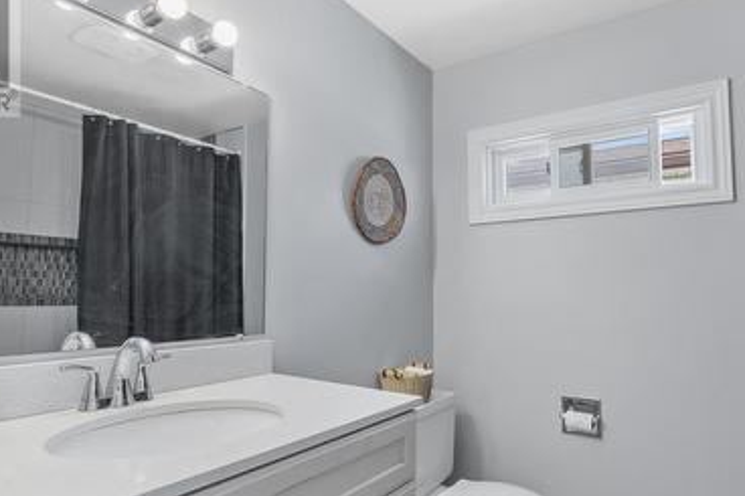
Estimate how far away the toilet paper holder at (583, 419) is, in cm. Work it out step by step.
Edges: (559, 416), (601, 416)
Actual size ≈ 18.3 cm
Size in the image = 601 - 559 = 42 px
Focal length ≈ 450 px
Depth = focal length × actual size / size in the image = 450 × 18.3 / 42 = 196.1 cm
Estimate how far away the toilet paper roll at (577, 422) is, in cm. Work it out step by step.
Edges: (562, 419), (597, 421)
Actual size ≈ 14.9 cm
Size in the image = √((597 - 562)² + (421 - 419)²) = 35 px
Depth = focal length × actual size / size in the image = 450 × 14.9 / 35 = 191.6 cm
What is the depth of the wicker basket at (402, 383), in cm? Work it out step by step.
Edges: (378, 373), (433, 387)
Actual size ≈ 23.7 cm
Size in the image = √((433 - 378)² + (387 - 373)²) = 57 px
Depth = focal length × actual size / size in the image = 450 × 23.7 / 57 = 187.1 cm
